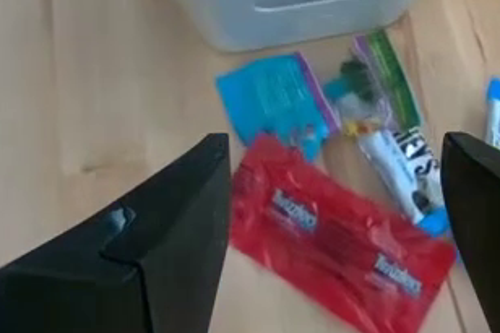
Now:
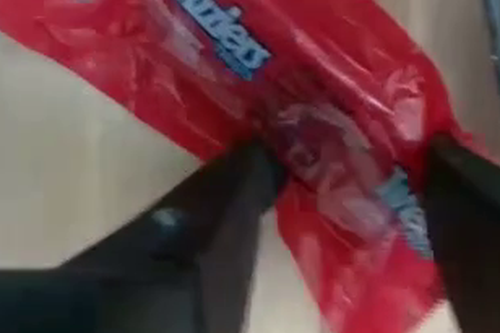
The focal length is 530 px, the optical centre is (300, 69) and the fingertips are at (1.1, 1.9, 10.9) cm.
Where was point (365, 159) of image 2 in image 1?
[364, 253]
